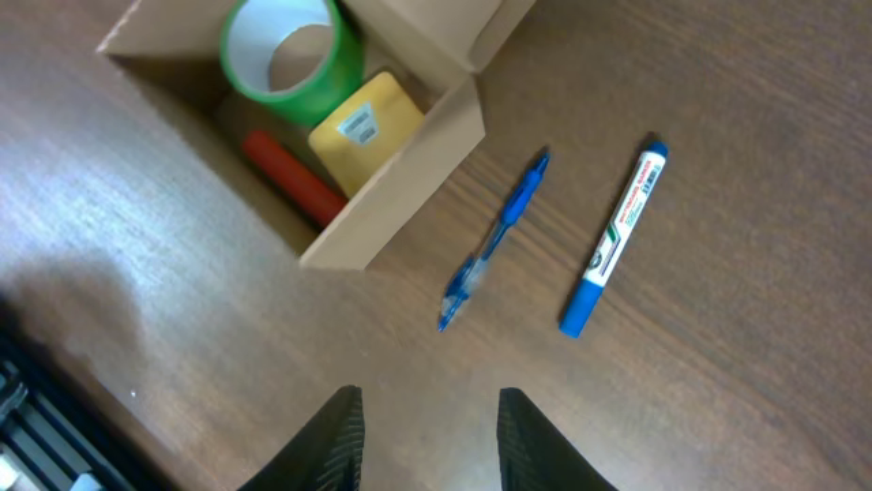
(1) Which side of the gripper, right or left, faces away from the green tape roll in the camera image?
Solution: Right.
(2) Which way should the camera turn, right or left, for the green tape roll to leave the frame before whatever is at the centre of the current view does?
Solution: Right.
